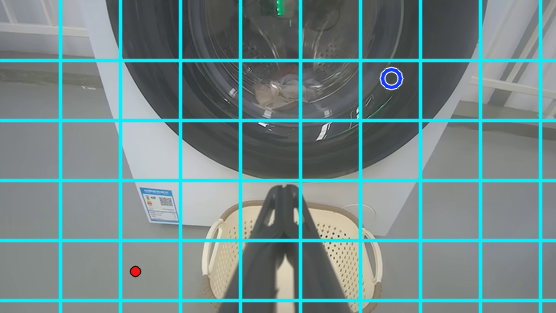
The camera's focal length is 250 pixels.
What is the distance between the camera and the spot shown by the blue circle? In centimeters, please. About 36.4 cm
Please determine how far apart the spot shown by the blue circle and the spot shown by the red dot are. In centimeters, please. About 62.1 cm
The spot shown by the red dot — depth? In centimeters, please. About 52.9 cm
